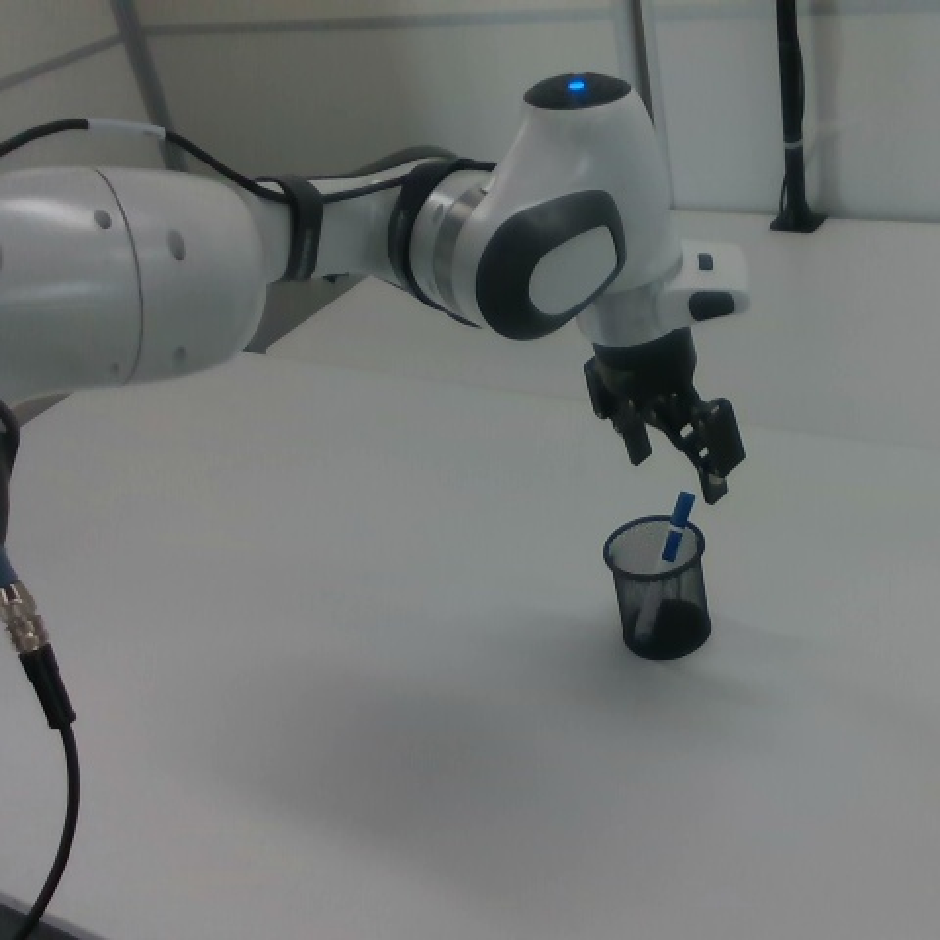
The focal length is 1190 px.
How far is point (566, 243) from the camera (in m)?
0.74
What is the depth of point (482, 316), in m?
0.75
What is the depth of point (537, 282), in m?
0.74
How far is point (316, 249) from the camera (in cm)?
75.9
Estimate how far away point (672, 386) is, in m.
0.89
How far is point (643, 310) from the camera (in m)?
0.83
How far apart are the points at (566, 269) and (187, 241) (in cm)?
24.3
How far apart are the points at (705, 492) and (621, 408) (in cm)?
9.5
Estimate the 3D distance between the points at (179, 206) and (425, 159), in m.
0.25
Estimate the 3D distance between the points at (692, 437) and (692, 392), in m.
0.04
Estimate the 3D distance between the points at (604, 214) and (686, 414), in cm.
19.9
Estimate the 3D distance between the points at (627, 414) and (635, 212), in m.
0.21
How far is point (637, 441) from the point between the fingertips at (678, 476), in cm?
4.7
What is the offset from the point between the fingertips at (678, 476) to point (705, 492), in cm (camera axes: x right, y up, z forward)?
2.0, -1.2, -4.3
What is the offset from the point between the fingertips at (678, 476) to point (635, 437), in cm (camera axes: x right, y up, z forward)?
-3.6, 3.3, 0.8
